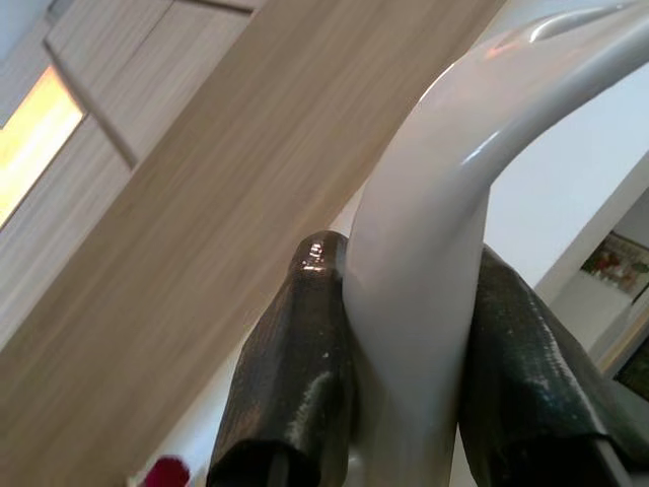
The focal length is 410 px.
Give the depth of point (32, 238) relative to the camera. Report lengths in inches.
approximately 26.3 in
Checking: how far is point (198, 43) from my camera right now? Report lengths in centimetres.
approximately 66.1 cm
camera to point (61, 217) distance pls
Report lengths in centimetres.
approximately 64.4 cm
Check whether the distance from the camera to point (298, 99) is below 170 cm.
yes
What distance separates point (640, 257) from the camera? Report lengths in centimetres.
approximately 109.5 cm
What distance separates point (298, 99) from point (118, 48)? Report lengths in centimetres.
approximately 37.7 cm
